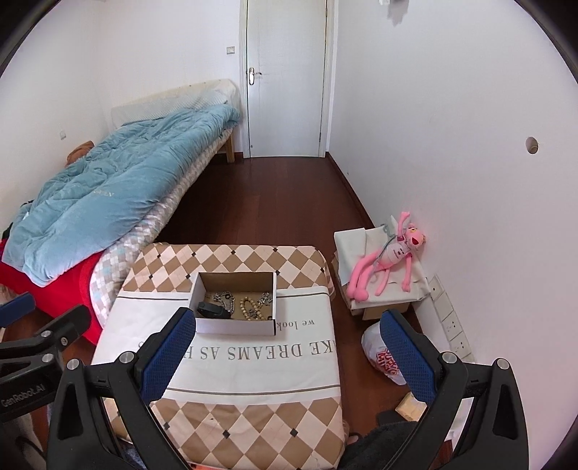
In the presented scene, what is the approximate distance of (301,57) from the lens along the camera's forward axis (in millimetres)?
1638

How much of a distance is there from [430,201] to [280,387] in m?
0.84

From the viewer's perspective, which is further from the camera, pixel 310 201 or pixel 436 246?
pixel 310 201

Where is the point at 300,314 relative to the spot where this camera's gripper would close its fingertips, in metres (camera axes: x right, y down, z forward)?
(0.028, 0.119, 0.359)

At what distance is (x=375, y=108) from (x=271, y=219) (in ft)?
3.36

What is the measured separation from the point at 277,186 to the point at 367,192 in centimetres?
79.6

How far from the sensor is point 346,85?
1.52 m

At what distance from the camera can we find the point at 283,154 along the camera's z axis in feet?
7.96

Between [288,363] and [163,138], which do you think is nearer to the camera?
[288,363]

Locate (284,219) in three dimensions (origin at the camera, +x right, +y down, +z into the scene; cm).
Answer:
(-1.8, -18.0, 153.1)

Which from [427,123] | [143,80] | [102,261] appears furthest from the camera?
[143,80]

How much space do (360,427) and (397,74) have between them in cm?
159.4

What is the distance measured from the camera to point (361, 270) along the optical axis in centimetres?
89.2

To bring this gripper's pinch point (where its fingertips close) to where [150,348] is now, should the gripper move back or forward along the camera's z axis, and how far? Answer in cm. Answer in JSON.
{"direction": "back", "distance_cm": 5.8}

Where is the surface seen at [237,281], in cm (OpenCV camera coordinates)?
(-11.4, 8.2, 50.1)

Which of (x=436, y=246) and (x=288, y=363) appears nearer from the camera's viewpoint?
(x=288, y=363)

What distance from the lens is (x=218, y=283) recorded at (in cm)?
50.4

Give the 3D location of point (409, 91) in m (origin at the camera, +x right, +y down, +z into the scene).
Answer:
(0.571, -0.719, 0.734)

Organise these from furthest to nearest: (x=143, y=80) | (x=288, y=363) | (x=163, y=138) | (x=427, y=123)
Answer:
(x=143, y=80) > (x=163, y=138) > (x=427, y=123) > (x=288, y=363)

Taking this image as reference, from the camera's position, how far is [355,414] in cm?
64.0

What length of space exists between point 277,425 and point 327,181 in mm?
1971

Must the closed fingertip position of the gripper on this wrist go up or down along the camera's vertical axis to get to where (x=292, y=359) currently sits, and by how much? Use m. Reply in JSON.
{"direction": "down", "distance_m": 0.191}

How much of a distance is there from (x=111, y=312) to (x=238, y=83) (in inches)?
89.41

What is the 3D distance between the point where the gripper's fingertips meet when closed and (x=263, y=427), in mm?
336

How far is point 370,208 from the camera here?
140.5cm

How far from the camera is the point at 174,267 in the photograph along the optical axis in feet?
1.90
